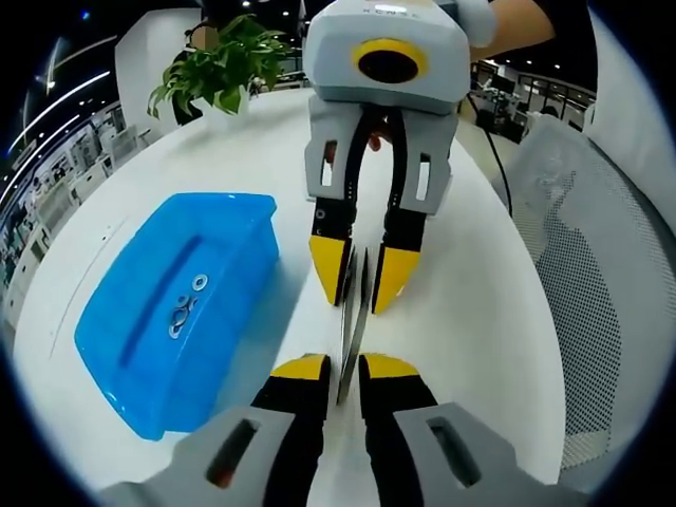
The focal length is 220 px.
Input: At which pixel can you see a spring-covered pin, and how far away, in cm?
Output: No spring-covered pin in view, so I can't say.
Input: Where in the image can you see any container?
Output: (227, 222)
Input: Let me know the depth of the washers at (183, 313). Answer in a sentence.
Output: The camera is separated from the washers at (183, 313) by 13.3 cm.
